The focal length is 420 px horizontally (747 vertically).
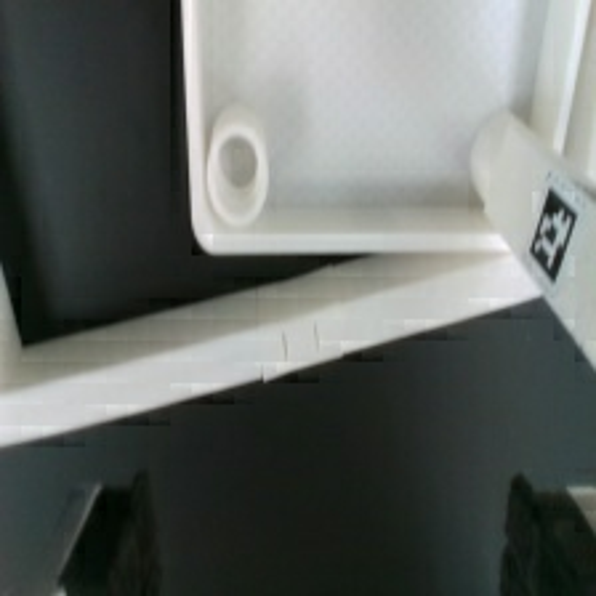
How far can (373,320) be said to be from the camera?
0.262 m

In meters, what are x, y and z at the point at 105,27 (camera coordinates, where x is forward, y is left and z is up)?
(0.228, 0.106, 0.081)

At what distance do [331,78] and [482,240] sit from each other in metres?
0.110

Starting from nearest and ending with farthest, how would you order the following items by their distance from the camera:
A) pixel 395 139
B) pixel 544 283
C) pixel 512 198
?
pixel 544 283
pixel 512 198
pixel 395 139

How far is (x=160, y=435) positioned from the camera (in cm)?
30.3

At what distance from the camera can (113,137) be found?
0.798 ft

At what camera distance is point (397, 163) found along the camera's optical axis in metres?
0.266

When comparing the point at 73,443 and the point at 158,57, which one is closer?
the point at 158,57

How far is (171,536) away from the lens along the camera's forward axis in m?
0.328

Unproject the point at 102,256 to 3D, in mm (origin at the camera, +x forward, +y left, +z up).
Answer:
(261, 124, 13)

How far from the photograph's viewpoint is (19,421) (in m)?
0.250

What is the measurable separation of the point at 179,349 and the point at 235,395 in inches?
2.34

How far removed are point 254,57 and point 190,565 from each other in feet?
0.757

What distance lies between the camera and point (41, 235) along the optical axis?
253mm

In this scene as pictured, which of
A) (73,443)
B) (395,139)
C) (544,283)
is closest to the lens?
(544,283)

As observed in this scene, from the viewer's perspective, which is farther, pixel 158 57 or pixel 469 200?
pixel 469 200

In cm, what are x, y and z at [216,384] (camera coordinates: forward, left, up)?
(26.0, 5.3, -3.2)

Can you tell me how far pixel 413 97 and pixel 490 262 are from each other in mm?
75

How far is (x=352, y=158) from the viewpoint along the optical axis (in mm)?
261

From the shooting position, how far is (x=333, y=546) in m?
0.352

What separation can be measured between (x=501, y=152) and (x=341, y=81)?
0.097 m

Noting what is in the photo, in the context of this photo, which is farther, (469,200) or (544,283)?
(469,200)

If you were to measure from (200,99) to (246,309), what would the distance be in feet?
0.260
